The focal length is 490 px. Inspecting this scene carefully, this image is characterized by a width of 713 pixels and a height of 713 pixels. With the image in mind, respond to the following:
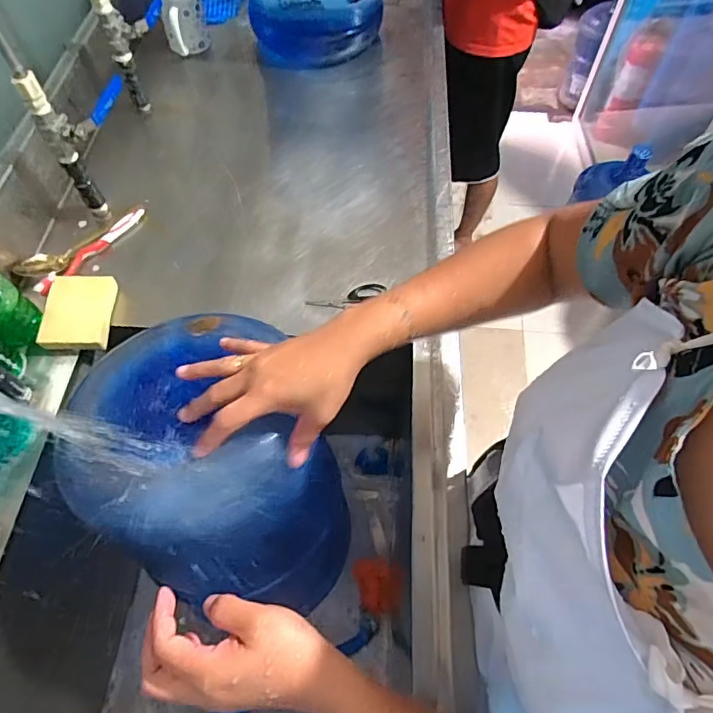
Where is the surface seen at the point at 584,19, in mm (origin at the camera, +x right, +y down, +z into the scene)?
(957, -1410, 2073)

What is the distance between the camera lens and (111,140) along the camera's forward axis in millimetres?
846

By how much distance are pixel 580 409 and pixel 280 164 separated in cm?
70.8

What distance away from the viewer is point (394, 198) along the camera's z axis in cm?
77.4

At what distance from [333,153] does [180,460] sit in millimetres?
602

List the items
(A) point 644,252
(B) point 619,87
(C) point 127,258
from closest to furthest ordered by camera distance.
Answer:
(A) point 644,252 < (C) point 127,258 < (B) point 619,87

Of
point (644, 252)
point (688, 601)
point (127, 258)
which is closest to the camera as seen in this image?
point (688, 601)

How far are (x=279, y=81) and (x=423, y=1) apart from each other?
36.5cm

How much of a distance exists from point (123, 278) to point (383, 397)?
1.620 feet

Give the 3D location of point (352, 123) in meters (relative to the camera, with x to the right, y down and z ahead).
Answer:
(-0.007, -0.408, 0.868)

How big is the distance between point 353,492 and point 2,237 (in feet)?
2.164

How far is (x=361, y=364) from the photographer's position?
416mm

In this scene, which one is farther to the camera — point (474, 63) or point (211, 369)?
point (474, 63)

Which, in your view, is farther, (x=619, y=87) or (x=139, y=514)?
(x=619, y=87)

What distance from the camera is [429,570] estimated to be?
1.928 ft

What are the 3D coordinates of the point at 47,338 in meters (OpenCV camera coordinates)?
(-0.381, -0.022, 0.611)

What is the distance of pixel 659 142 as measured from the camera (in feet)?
7.186

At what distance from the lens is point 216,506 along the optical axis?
16.13 inches

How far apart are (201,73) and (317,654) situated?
99.7 centimetres

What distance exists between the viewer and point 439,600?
0.555 meters

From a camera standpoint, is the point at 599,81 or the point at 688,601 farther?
the point at 599,81

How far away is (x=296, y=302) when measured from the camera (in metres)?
0.681

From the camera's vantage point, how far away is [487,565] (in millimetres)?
403
